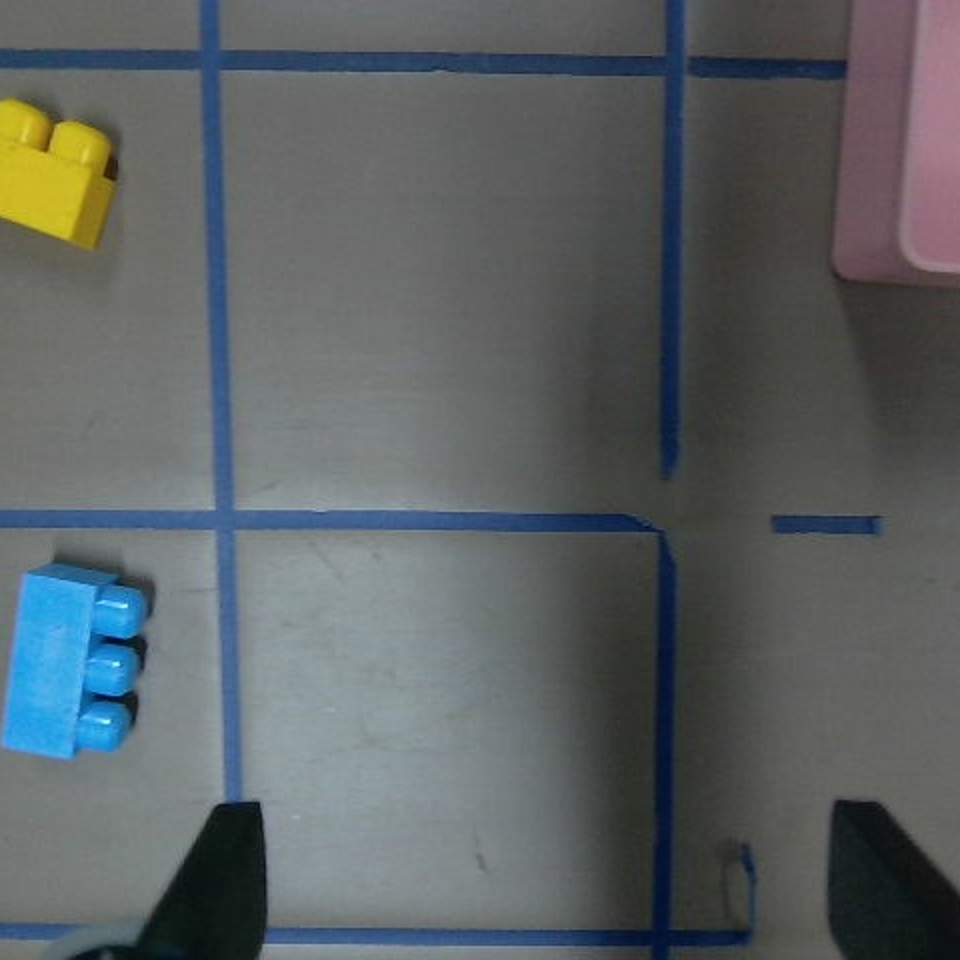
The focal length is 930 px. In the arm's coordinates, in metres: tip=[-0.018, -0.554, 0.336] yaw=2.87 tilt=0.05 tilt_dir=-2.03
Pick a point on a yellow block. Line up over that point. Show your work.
Yellow block: at (29, 175)
Spot straight below the gripper: (503, 550)
Offset right in the picture ≈ -0.228 m
Offset up in the picture ≈ 0.196 m
Picture right, in the arm's axes = (cos(yaw), sin(yaw)) = (cos(2.87), sin(2.87)) = (-0.963, 0.268)
Picture up, in the arm's axes = (-sin(yaw), cos(yaw)) = (-0.268, -0.963)
Move = offset right * picture right + offset up * picture up = -0.228 * (-0.963, 0.268) + 0.196 * (-0.268, -0.963) = (0.167, -0.250) m
New position = tip + move = (-0.018, -0.554) + (0.167, -0.250) = (0.149, -0.804) m
Distance to move = sqrt(0.167^2 + (-0.250)^2) = 0.301 m
Lined up already (within 0.02 m)? 0.301 >= 0.02, so no
